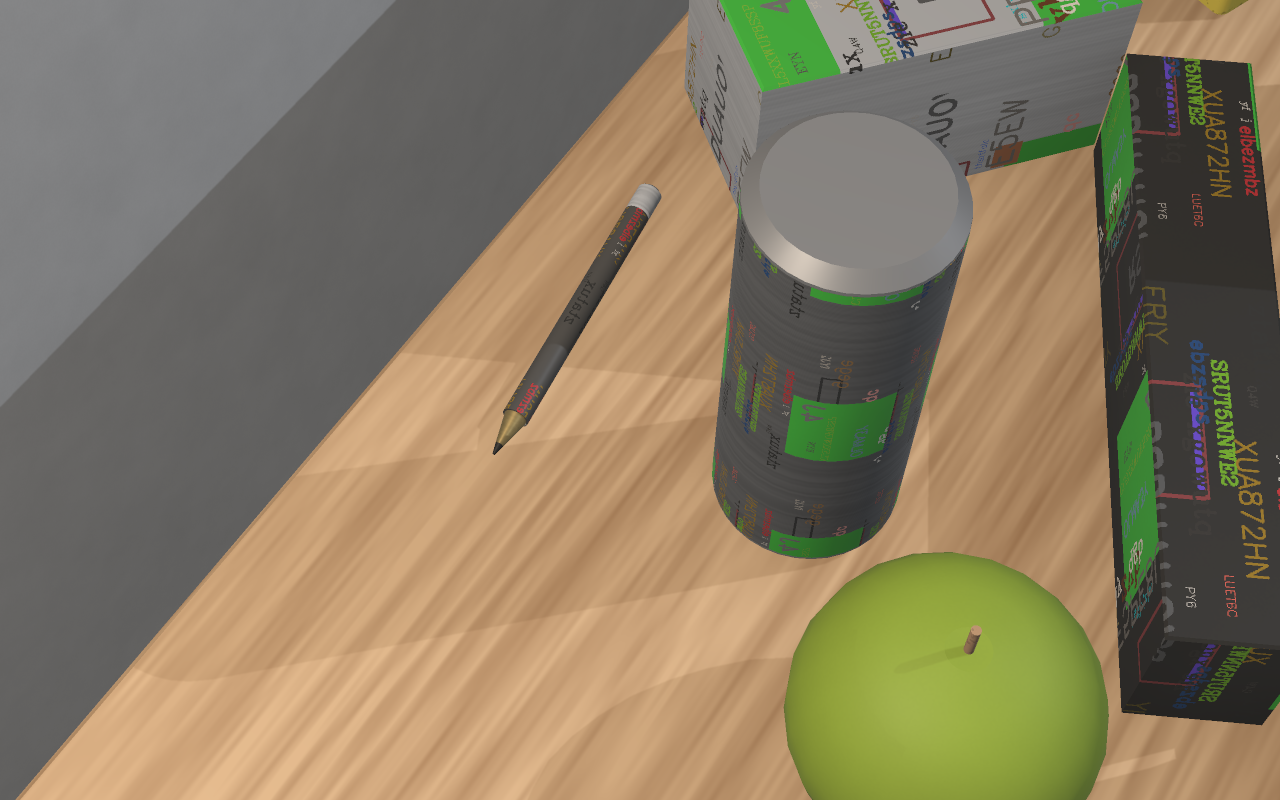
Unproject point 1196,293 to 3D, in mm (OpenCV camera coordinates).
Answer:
(153, -29, 519)

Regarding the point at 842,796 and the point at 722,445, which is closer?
the point at 842,796

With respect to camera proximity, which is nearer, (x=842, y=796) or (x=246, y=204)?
(x=842, y=796)

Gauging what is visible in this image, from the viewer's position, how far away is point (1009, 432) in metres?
0.550

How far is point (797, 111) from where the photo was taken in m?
0.544

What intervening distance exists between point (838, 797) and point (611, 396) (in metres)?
0.156

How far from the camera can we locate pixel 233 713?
0.499 metres

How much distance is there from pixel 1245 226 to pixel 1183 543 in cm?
10.6

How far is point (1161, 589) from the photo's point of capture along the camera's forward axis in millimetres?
471

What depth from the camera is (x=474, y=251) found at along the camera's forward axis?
1.286 meters

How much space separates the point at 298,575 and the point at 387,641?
0.033 m

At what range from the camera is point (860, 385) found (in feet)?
1.466

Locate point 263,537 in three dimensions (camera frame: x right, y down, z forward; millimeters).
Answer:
(-105, 38, 527)

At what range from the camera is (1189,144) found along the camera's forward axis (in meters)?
0.548

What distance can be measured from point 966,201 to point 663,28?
39.25 inches

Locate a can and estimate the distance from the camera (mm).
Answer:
[833, 326], 426 mm

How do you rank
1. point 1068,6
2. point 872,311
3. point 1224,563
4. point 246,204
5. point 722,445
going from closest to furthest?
point 872,311
point 1224,563
point 722,445
point 1068,6
point 246,204

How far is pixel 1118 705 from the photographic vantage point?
504mm
